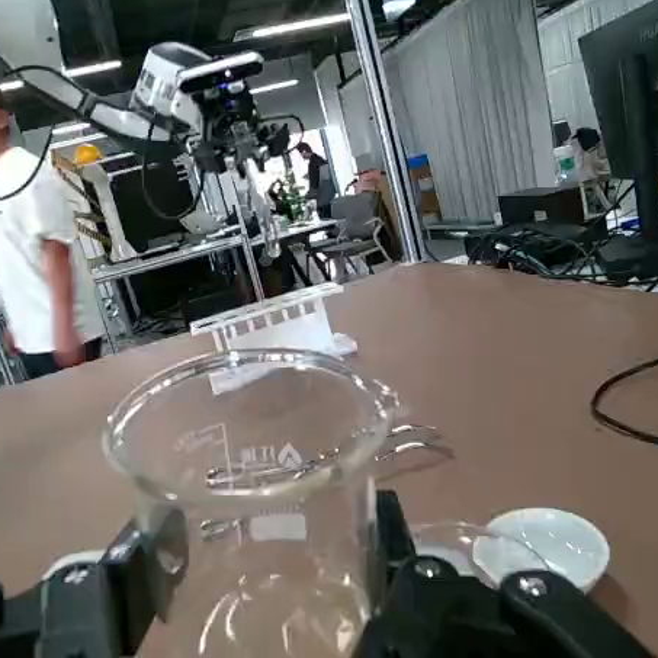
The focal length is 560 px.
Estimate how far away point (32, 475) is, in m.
0.663
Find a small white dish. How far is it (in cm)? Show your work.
Position in the image: (561, 538)
Endpoints: (515, 510), (605, 568)
Size in pixels = √((605 - 515)² + (568 - 510)²) = 107 px
Real size ≈ 5.9 cm
Distance = focal length × real size / size in pixels = 560 × 5.9 / 107 = 30.9 cm
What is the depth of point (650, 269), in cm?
84.3
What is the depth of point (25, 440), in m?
0.799
